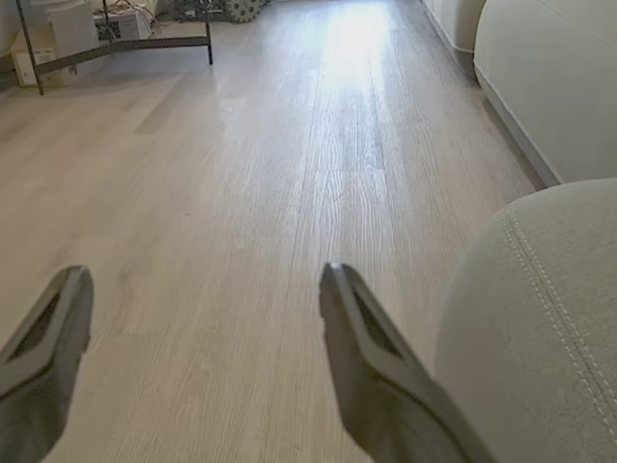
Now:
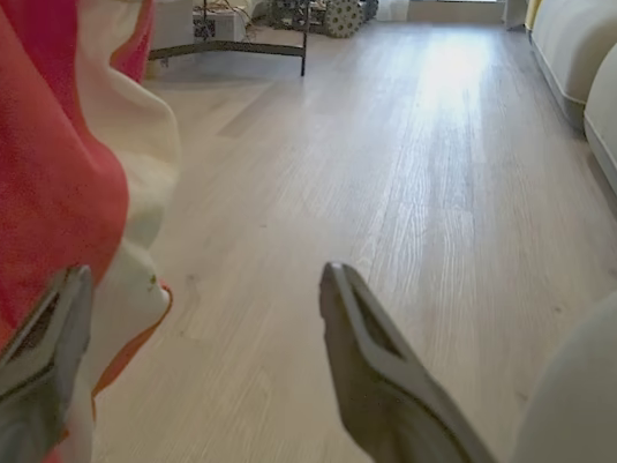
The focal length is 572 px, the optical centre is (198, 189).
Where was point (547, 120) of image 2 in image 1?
[443, 73]
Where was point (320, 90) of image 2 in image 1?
[229, 75]
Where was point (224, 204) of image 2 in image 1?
[149, 199]
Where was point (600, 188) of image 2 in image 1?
[496, 128]
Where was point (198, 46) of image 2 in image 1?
[106, 49]
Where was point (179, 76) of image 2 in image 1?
[90, 82]
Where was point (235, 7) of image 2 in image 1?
[137, 6]
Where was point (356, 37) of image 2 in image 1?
[259, 20]
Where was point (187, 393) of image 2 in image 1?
[131, 387]
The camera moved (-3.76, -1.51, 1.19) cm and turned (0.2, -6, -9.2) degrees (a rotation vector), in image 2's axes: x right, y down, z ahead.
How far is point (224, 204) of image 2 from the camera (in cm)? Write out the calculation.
Match in image 1: (149, 199)
Lens distortion: small
Corrected for the turn = (149, 199) rotated by (-0.2, 6, 9.2) degrees = (208, 198)
Disparity in x = 208 - 224 = -16 px
Pixels from centre = 208 - 198 = 10 px
Depth = (focal length * move right - pixels from centre * move ahead) / disparity = (572 * (-3.76) - 10 * 1.19) / (-16) = (-2150.72 - 11.9) / (-16) = -2162.62 / (-16) = 135.2 cm
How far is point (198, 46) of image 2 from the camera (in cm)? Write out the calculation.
Match in image 1: (106, 49)
Lens distortion: small
Corrected for the turn = (106, 49) rotated by (-0.2, 6, 9.2) degrees = (190, 44)
Disparity in x = 190 - 198 = -8 px, too small to triangulate
Depth ~ 249.0 cm
